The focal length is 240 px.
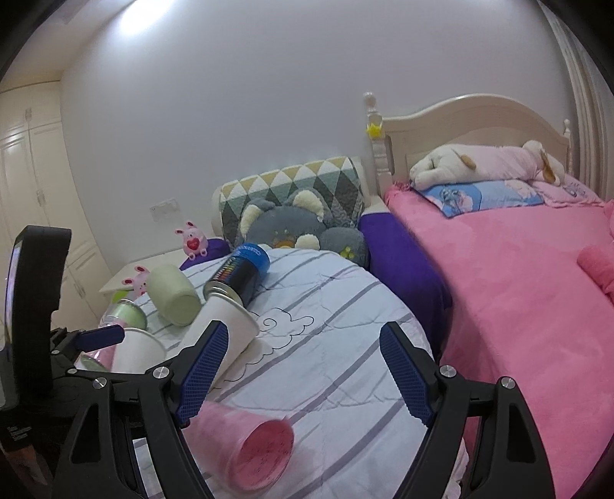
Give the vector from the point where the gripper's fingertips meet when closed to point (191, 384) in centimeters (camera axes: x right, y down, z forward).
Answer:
(-4.3, 0.8, -5.7)

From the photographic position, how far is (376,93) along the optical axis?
880 millimetres

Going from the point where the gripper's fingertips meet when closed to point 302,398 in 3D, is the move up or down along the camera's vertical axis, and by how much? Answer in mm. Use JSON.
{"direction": "down", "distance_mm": 84}

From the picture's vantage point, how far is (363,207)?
3.200 ft

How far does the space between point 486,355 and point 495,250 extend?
33.7cm

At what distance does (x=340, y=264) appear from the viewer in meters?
0.376

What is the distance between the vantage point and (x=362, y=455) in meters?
0.127

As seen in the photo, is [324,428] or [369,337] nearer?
[324,428]

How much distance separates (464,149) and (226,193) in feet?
3.835

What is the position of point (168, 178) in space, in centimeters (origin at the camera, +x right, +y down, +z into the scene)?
(-79.7, -50.3, 117.3)

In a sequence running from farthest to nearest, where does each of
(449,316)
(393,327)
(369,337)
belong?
(449,316)
(369,337)
(393,327)

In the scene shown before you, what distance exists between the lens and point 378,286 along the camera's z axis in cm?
30.5

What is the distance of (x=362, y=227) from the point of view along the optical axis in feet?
2.815

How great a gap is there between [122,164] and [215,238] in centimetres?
93.0

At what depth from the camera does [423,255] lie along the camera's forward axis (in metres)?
0.584

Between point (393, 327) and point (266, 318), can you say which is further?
point (266, 318)

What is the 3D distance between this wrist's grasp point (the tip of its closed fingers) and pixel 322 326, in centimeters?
14.0

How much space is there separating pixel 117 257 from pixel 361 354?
2052mm

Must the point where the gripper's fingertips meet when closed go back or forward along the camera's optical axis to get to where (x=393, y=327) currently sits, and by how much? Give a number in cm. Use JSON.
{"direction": "back", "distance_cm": 2.2}

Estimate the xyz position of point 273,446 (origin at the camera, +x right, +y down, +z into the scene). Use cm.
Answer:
(-2.4, 14.5, 14.5)

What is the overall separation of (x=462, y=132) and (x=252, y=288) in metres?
1.274

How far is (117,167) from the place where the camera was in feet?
3.687

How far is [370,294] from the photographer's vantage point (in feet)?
0.962

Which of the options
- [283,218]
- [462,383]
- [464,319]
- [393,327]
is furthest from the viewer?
[283,218]

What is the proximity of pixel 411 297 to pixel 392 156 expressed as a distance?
0.816m

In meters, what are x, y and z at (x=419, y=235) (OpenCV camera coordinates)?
(0.379, -0.091, 0.702)

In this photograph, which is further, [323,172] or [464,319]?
[323,172]
